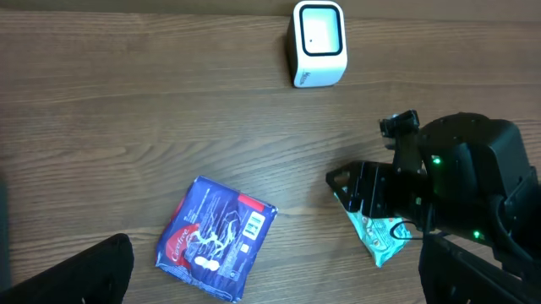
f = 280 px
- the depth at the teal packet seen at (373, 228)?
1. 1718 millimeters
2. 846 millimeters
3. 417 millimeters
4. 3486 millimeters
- 3
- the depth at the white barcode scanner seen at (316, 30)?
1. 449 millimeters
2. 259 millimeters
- 1
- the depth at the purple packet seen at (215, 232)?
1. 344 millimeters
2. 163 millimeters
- 1
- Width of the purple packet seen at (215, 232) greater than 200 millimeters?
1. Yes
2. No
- 2
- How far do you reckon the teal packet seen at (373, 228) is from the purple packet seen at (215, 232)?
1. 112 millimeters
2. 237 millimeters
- 2
